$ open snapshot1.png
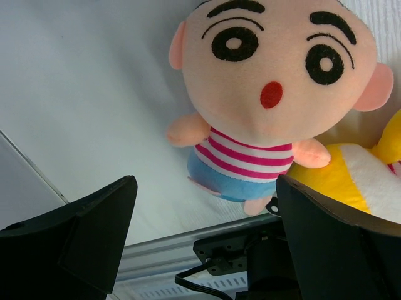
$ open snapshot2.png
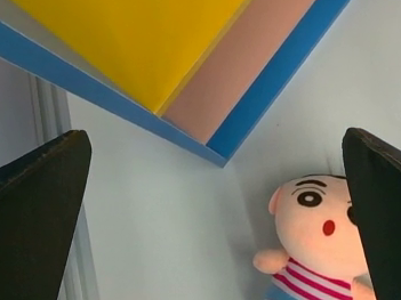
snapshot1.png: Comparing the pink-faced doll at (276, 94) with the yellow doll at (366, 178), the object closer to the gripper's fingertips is the pink-faced doll.
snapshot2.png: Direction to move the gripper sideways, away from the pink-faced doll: left.
